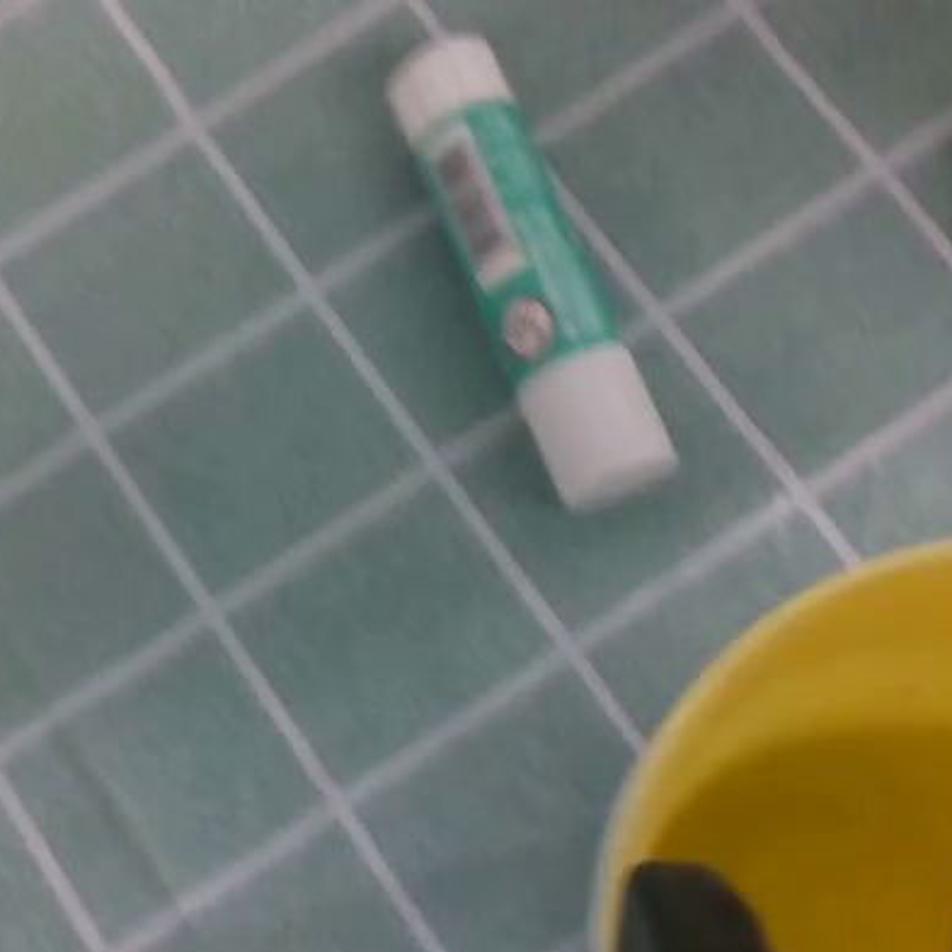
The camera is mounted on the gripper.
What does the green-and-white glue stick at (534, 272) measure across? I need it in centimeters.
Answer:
2.0 cm
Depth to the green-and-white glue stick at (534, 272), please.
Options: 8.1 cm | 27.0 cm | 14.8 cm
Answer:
27.0 cm
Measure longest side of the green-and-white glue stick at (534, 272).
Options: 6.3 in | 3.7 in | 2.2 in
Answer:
3.7 in
